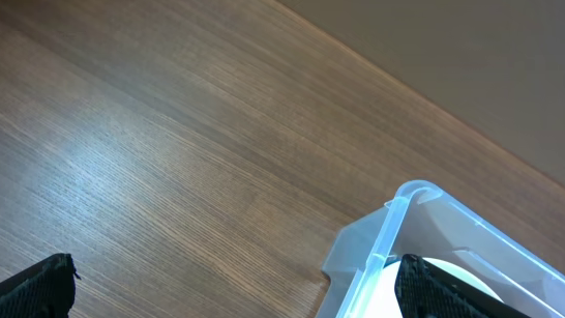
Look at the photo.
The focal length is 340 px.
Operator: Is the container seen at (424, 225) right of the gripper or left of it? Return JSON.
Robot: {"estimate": "right"}
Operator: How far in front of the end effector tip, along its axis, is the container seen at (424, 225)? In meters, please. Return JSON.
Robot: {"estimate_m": 0.195}
